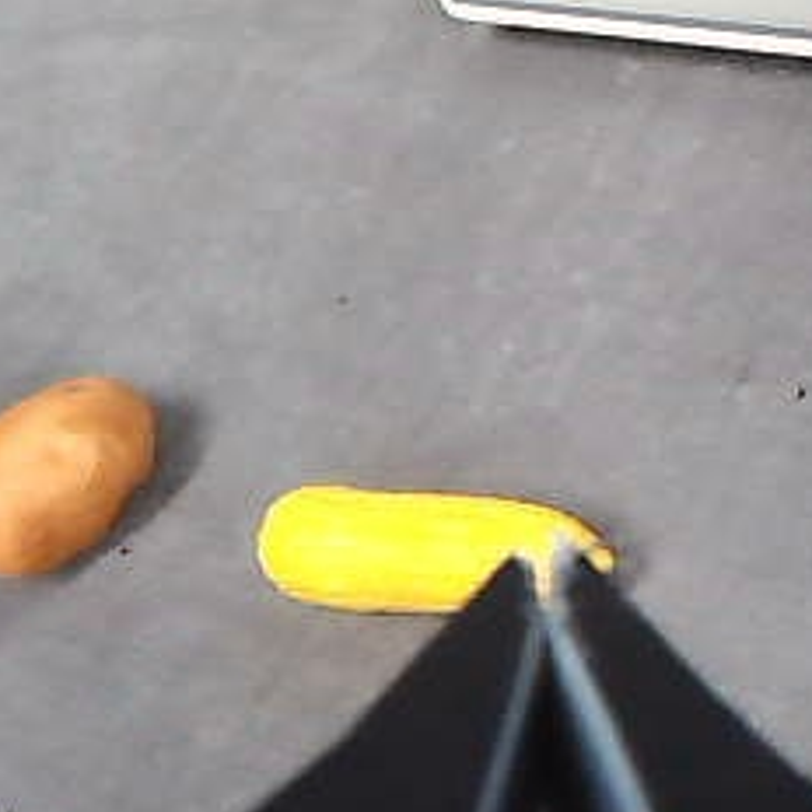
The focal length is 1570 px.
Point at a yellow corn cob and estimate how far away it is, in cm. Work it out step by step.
Pixel: (351, 547)
Opposite edges: (433, 610), (440, 495)
Size in the image = √((440 − 433)² + (610 − 495)²) = 115 px
Physical size ≈ 4.0 cm
Distance = focal length × physical size ÷ size in the image = 1570 × 4.0 ÷ 115 = 54.6 cm
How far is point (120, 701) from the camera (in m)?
0.590
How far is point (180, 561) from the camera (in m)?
0.623
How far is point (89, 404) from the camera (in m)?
0.625
